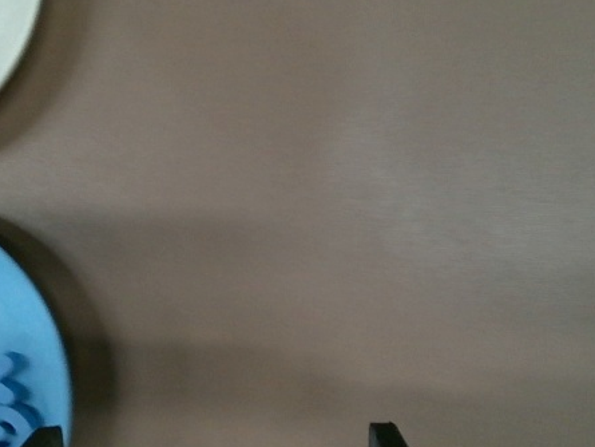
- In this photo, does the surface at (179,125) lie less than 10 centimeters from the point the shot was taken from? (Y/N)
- N
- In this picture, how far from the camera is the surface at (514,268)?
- approx. 26.5 centimeters
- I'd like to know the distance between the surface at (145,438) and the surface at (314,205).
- approx. 14.9 centimeters
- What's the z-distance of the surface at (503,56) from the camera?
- approx. 26.6 centimeters
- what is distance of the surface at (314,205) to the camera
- approx. 26.3 centimeters
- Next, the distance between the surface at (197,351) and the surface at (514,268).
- approx. 16.4 centimeters
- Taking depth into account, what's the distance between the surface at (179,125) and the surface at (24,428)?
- approx. 17.3 centimeters
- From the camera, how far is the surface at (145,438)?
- approx. 25.9 centimeters
